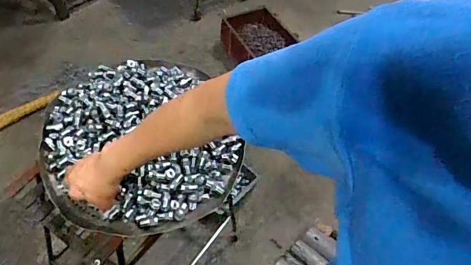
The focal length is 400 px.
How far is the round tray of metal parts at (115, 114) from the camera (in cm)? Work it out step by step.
Edge pixels: (39, 147), (246, 147)
True size ≈ 39.0 cm
Size in the image = 246 − 39 = 207 px
Distance = focal length × true size / size in the image = 400 × 39.0 / 207 = 75.4 cm
